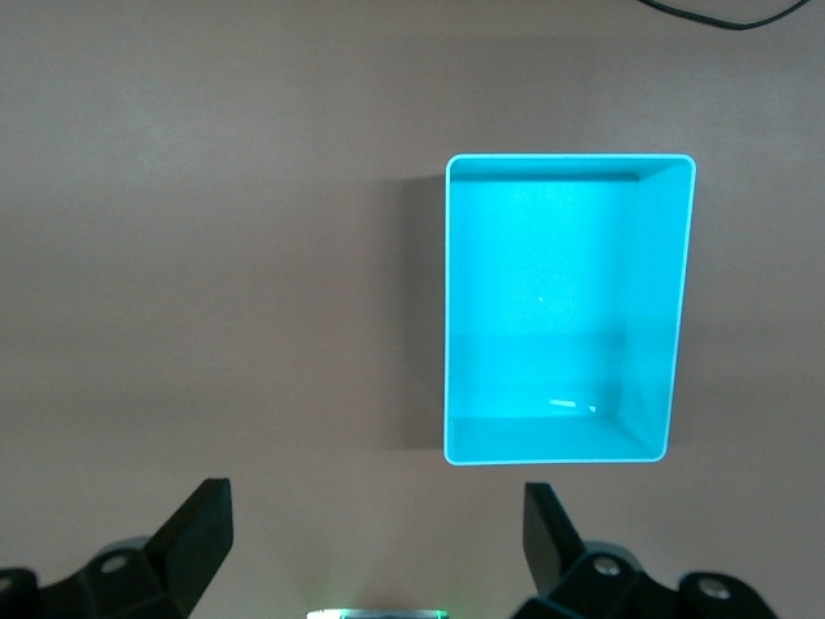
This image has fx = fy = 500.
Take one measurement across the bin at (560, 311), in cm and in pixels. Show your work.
Real span ≈ 25.3 cm
Edge pixels: (445, 309), (681, 310)
Apparent span = √((681 - 445)² + (310 - 309)²) = 236 px
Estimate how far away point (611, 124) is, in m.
0.556
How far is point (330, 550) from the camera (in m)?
0.657
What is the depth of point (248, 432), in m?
0.622
